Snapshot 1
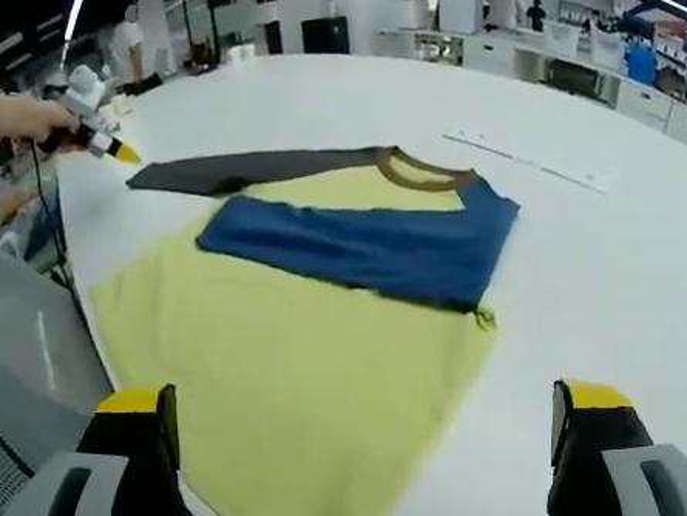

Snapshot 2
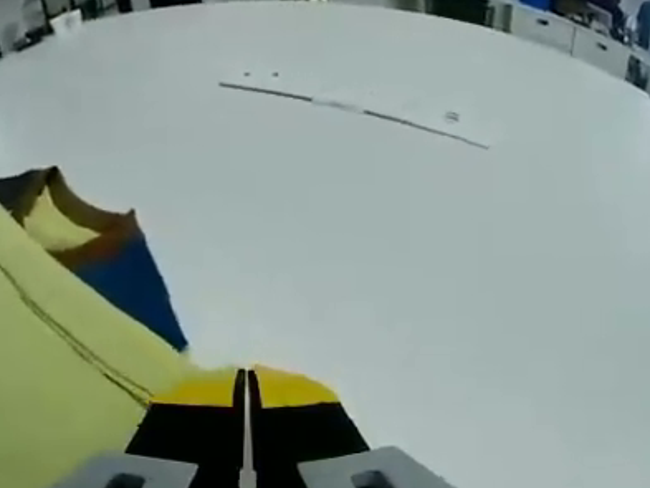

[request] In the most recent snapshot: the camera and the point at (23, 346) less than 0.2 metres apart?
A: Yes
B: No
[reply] A
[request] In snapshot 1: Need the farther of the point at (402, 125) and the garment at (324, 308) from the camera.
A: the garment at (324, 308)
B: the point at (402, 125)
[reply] B
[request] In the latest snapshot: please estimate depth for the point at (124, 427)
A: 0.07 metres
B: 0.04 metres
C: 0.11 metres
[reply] C
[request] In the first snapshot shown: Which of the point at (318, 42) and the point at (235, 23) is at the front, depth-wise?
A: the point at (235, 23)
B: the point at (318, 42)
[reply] B
